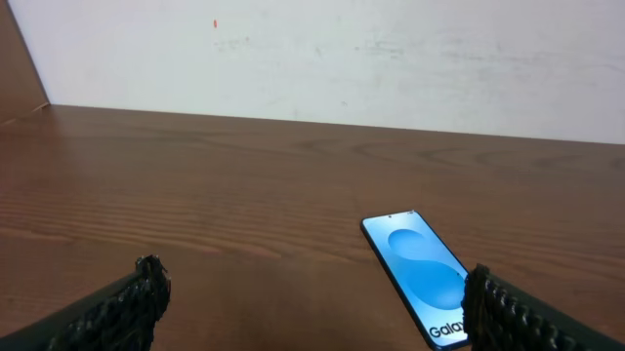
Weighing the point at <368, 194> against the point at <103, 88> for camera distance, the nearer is the point at <368, 194>.
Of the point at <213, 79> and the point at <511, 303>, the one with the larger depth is the point at <213, 79>.
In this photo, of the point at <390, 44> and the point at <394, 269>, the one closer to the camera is the point at <394, 269>.
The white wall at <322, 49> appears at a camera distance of 54.5 cm.
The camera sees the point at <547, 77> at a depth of 56.1 cm.
